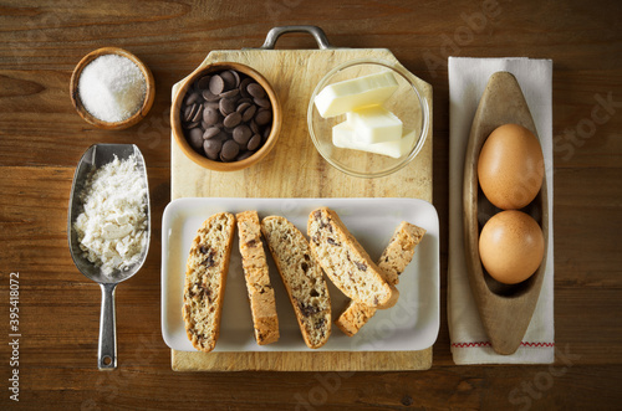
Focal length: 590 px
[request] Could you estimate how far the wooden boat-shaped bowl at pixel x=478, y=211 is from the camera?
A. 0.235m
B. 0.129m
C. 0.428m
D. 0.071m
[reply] C. 0.428m
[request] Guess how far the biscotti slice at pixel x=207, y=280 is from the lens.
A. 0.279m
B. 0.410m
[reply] B. 0.410m
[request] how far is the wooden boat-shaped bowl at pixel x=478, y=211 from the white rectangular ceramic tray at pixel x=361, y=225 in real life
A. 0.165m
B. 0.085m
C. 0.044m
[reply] B. 0.085m
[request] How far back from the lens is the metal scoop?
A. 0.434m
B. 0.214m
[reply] A. 0.434m
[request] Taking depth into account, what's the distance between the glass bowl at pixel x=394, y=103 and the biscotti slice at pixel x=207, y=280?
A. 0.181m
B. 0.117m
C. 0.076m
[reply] A. 0.181m
